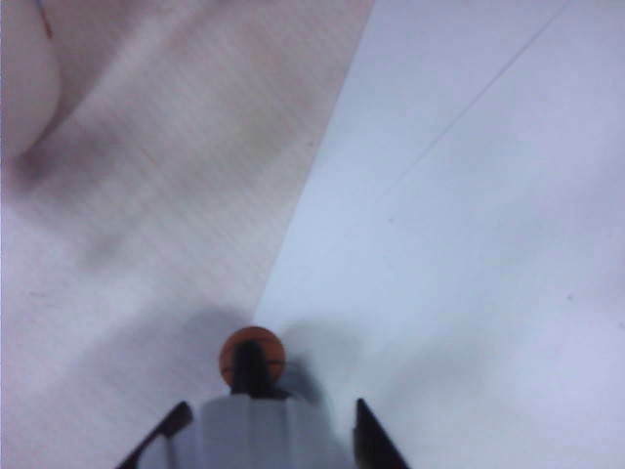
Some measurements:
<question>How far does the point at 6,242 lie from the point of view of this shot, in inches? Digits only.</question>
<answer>4.8</answer>
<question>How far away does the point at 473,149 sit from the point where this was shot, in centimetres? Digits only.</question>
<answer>12.7</answer>
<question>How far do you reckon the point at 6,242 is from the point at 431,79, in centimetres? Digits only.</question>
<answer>12.7</answer>
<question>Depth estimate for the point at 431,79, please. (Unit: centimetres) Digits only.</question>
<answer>12.8</answer>
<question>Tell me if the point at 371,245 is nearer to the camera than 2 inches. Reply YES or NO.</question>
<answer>NO</answer>
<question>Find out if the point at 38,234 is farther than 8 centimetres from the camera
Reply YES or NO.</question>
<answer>YES</answer>
